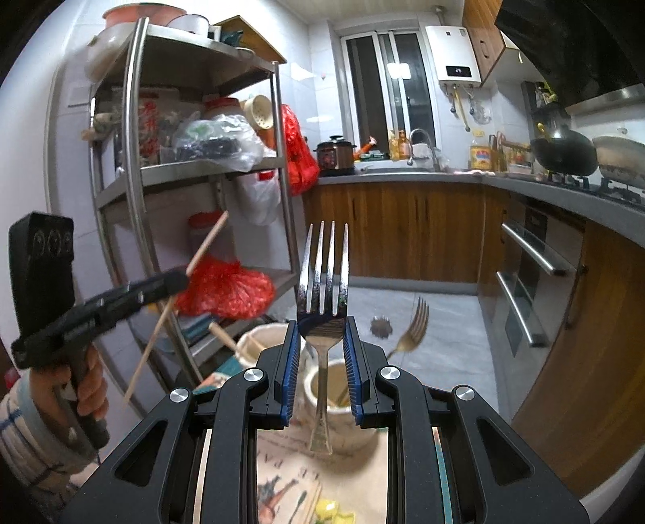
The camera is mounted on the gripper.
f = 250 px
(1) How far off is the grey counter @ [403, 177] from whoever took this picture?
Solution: 1.348 metres
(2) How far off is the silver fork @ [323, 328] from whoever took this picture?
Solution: 0.117 metres
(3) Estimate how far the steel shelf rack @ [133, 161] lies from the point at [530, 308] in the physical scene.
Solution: 1.074 metres
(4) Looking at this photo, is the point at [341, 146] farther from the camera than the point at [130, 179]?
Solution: yes
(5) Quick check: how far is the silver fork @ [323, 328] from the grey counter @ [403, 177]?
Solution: 1.431 metres
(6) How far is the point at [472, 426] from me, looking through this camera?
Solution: 0.049 metres
